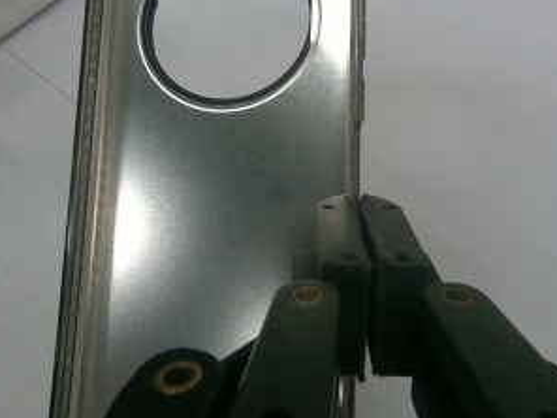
**Question:** What distance is point (407, 104) from the camera at? No need to be exact.
**Answer:** 0.22 metres

**Question:** How far is point (294, 251) from the case at (209, 174)? No need to be exact.
**Answer:** 0.03 metres

**Question:** What depth does the camera see point (170, 130) at? No need to be exact.
**Answer:** 0.10 metres

**Question:** Which of the case at (209, 174) or point (520, 108) is the shorter distance from the camera?
**Answer:** The case at (209, 174)

